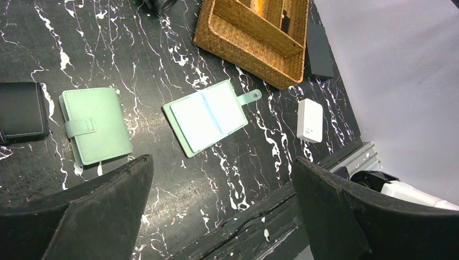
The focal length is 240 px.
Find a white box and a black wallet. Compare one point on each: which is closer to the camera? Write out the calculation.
White box: at (309, 124), depth: about 58.6 cm
Black wallet: at (23, 110), depth: about 28.8 cm
Comparison: 28.8 < 58.6
Answer: black wallet
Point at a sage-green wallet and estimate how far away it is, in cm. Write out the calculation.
Pixel: (98, 135)
Edge pixels: (85, 89), (104, 159)
Apparent size = sqrt((104 - 85)^2 + (159 - 89)^2) = 73 px
Actual size: about 10.3 cm
Depth = focal length * actual size / apparent size = 240 * 10.3 / 73 = 33.9 cm
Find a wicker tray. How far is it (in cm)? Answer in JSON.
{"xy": [241, 35], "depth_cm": 54.1}
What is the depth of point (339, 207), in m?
0.088
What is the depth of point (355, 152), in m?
0.716
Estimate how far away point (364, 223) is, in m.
0.072
